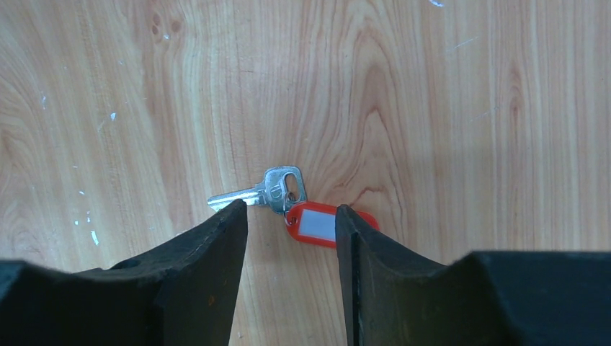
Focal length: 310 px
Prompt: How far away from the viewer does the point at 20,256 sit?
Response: It's 180 mm away.

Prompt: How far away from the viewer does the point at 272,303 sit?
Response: It's 173 mm away.

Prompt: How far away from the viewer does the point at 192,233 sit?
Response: It's 106 mm away.

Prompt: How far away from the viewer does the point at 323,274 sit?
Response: It's 168 mm away.

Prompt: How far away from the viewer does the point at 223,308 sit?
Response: It's 105 mm away.

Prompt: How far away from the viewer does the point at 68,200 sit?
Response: It's 174 mm away.

